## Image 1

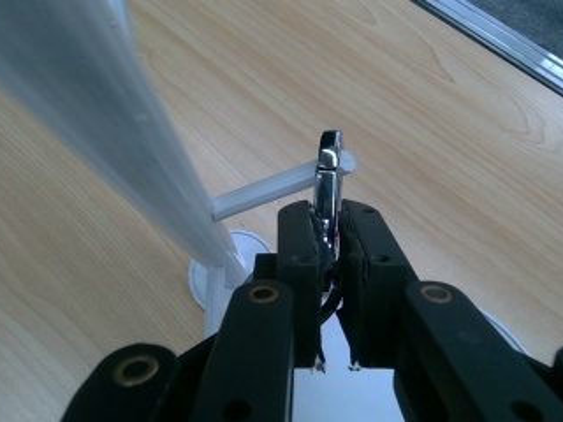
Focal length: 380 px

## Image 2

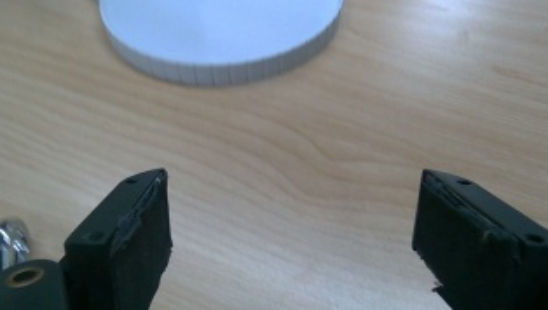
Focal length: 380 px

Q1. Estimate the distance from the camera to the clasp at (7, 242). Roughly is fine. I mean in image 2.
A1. 145 millimeters

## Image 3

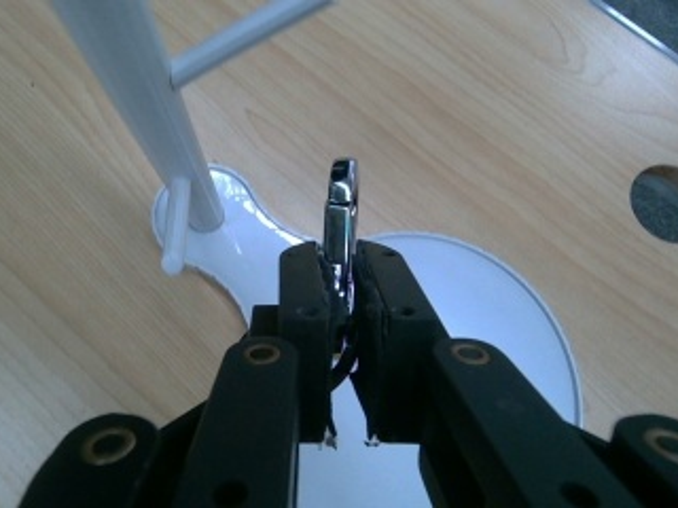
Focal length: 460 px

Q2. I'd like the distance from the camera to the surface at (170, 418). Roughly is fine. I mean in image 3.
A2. 231 millimeters

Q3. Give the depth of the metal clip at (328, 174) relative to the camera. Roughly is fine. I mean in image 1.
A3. 90 millimeters

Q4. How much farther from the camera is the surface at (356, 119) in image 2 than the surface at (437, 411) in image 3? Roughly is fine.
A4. 141 millimeters

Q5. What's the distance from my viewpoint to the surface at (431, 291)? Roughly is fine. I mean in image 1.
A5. 72 millimeters

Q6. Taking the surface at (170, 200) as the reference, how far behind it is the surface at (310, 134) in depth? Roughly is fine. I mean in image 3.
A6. 114 millimeters

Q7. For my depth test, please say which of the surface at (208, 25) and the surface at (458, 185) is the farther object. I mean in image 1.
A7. the surface at (208, 25)

